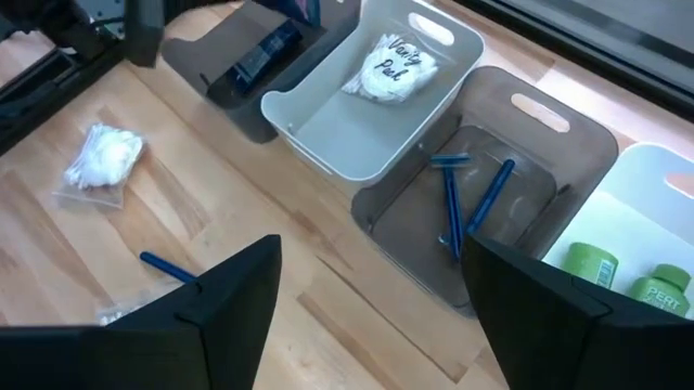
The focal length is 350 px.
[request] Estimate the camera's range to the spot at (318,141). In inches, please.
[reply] 15.8 inches
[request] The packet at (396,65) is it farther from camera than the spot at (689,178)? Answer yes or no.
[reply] yes
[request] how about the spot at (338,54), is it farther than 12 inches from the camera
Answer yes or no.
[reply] yes
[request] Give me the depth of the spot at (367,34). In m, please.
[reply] 0.393 metres
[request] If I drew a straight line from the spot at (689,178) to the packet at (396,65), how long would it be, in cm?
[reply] 27.1 centimetres
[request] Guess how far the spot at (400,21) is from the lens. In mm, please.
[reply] 382 millimetres
